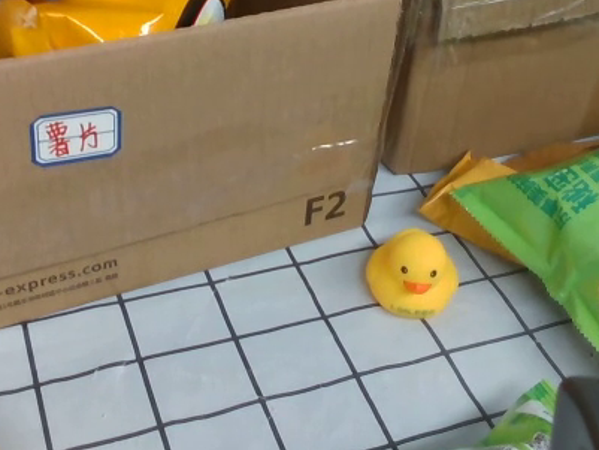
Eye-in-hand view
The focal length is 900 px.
In three-dimensional space, how far apart are the spot at pixel (242, 284) and the spot at pixel (9, 63)?
The distance is about 180 mm.
Who is nearer to the camera, the spot at pixel (534, 389) or the spot at pixel (384, 329)?
Closer: the spot at pixel (534, 389)
depth from camera for the spot at pixel (118, 446)
397 mm, roughly.
The spot at pixel (99, 168) vs the spot at pixel (242, 284), which is nearer the lens?
Pretty sure it's the spot at pixel (99, 168).
